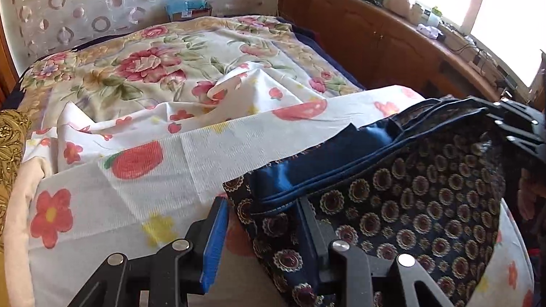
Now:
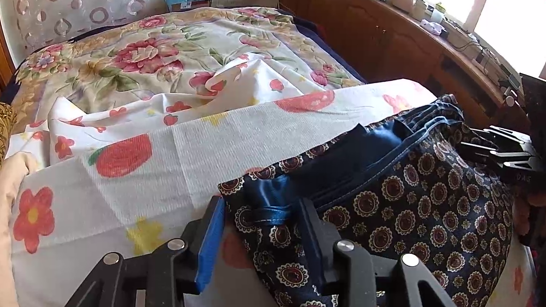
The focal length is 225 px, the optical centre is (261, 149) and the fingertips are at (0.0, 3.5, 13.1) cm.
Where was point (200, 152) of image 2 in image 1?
[205, 156]
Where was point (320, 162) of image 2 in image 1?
[315, 156]
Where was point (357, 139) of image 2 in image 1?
[350, 136]
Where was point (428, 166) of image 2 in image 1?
[414, 161]
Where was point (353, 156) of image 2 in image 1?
[346, 150]
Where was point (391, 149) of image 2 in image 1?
[382, 145]
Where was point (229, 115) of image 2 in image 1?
[231, 124]
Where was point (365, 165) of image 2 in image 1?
[358, 158]
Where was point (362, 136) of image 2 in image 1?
[355, 134]
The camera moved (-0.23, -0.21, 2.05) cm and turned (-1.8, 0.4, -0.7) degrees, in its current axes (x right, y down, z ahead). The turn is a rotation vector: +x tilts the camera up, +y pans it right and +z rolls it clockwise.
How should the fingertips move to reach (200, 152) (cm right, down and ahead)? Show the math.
In image 1: (205, 156)
Lens distortion: small
With the camera's turn undone = (205, 156) rotated by (1.8, -0.4, 0.7) degrees = (203, 148)
Shift in y = 148 - 152 = -4 px, too small to triangulate
Estimated depth ≈ 14.3 cm
Right of the camera = (x - centre x) × depth / focal length = (200 - 261) × 14.3 / 225 = -3.9 cm
Down from the camera = (y - centre y) × depth / focal length = (152 - 149) × 14.3 / 225 = 0.2 cm
From the fingertips = (right, down, depth) - fingertips = (-3.9, 0.2, 14.3) - (0.0, 3.5, 13.1) = (-3.9, -3.3, 1.2) cm
Between the fingers? no
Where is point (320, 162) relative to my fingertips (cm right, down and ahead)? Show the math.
In image 1: (315, 156)
Lens distortion: too large to triangulate
Estimated depth ≈ 14.0 cm
Right of the camera ≈ 3.8 cm
Down from the camera ≈ 0.9 cm
From the fingertips = (right, down, depth) - fingertips = (3.8, 0.9, 14.0) - (0.0, 3.5, 13.1) = (3.8, -2.6, 0.9) cm
Between the fingers? no
